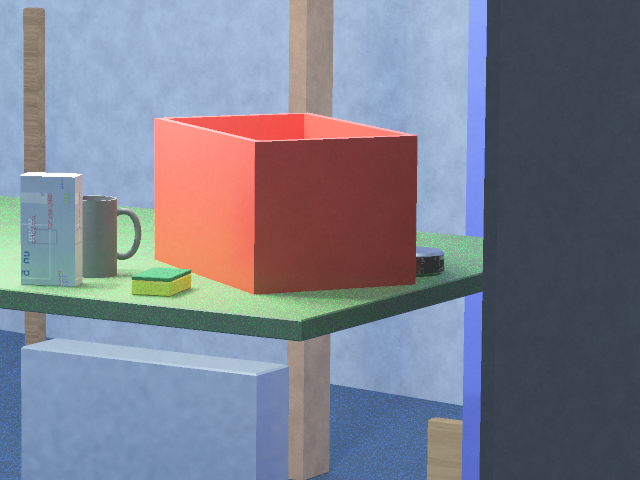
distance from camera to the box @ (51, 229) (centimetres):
425
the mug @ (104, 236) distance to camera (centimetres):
434
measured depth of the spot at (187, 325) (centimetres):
408
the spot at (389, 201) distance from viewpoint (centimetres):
427
